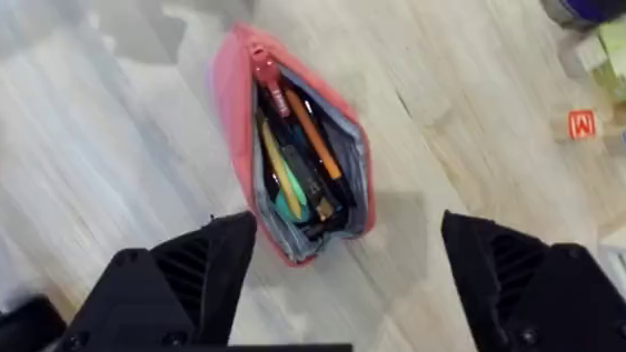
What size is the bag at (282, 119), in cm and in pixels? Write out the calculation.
Actual size ~ 20.7 cm
Endpoints: (237, 25), (339, 236)
Size in the image = sqrt((339 - 237)**2 + (236 - 25)**2) = 234 px
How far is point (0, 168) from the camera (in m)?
0.389
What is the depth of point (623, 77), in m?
0.443
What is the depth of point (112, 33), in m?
0.395
